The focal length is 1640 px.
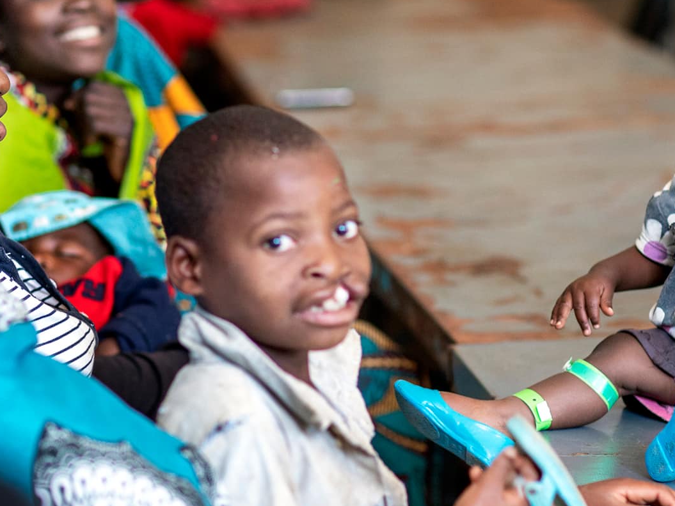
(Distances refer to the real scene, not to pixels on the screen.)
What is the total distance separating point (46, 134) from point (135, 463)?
4.06 ft

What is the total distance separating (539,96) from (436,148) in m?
0.53

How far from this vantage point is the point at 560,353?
6.42ft

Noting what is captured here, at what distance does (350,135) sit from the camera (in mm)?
3162

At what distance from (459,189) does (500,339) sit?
2.56ft

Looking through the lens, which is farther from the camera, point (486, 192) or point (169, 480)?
point (486, 192)

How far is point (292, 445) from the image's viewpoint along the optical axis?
1.40 m

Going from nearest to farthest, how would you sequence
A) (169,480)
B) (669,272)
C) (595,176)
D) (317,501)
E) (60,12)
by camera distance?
(169,480) → (317,501) → (669,272) → (60,12) → (595,176)

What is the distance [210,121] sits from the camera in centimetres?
150

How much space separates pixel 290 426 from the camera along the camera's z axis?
1416mm

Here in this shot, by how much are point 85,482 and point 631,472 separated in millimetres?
676

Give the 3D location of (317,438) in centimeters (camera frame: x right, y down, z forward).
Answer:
(-2, 16, 144)

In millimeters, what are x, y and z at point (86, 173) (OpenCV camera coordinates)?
(-399, -127, 2594)

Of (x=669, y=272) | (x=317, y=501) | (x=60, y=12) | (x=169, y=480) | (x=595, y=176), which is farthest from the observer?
(x=595, y=176)

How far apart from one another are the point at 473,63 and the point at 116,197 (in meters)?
1.50

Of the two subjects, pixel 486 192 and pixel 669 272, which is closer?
pixel 669 272

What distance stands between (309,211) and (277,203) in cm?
3

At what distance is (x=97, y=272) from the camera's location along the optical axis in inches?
86.7

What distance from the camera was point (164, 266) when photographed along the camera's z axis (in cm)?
224

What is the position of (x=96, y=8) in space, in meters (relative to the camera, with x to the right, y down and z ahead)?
(-0.36, -0.36, 2.40)

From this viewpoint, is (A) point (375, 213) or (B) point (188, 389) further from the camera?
(A) point (375, 213)

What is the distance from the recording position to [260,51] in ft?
13.2

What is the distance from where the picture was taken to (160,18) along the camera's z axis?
13.2 feet
